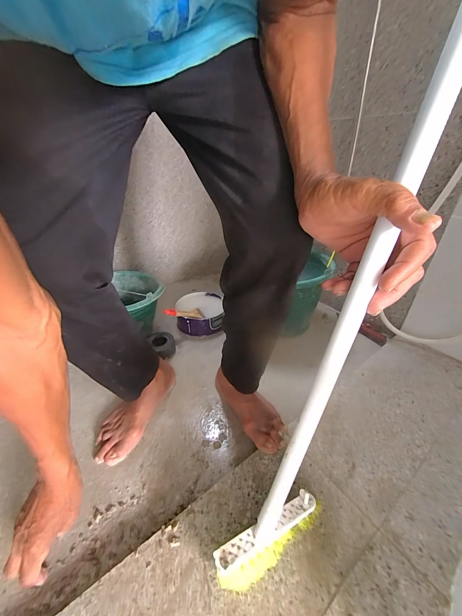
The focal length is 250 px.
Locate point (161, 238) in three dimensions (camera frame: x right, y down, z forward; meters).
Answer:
(-0.284, -0.283, 1.008)

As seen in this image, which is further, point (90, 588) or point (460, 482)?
point (460, 482)

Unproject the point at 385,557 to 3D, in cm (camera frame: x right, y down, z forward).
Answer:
(21.9, 35.4, 35.2)

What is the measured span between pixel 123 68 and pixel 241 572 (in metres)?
0.62

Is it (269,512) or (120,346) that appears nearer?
(269,512)

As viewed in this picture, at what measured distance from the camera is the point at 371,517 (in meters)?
0.39

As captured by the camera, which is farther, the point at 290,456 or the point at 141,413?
the point at 141,413

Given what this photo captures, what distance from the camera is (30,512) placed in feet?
1.08

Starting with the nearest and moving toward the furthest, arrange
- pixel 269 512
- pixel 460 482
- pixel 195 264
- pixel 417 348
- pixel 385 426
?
1. pixel 269 512
2. pixel 460 482
3. pixel 385 426
4. pixel 417 348
5. pixel 195 264

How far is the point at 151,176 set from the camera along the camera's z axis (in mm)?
889

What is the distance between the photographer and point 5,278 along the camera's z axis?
205 millimetres

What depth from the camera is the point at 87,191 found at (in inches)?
12.34

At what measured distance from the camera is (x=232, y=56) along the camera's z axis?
0.28 metres

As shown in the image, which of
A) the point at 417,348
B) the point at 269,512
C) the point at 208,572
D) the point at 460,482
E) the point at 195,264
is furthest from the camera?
the point at 195,264

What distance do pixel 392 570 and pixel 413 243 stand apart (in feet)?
1.45

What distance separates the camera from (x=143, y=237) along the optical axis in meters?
0.97

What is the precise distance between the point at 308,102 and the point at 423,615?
61.8 cm

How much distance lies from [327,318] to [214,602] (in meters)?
0.75

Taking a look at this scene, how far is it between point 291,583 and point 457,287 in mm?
785

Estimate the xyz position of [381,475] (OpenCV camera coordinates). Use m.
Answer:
(0.269, 0.299, 0.443)

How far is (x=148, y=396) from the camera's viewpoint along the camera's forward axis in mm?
549

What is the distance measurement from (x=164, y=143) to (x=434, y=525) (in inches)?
45.91

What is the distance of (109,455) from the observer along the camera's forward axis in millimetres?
488
